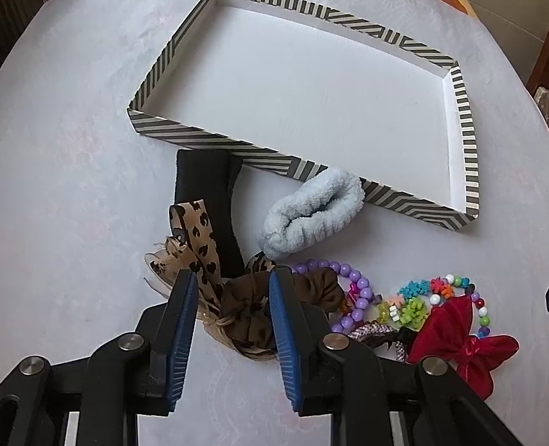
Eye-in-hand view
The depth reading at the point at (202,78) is 13 inches.
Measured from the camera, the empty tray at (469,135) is 12 inches away.
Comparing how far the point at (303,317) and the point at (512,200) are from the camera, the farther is the point at (512,200).
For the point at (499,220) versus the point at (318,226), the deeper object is the point at (499,220).
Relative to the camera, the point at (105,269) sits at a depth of 9 inches.
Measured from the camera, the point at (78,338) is 8 inches away.
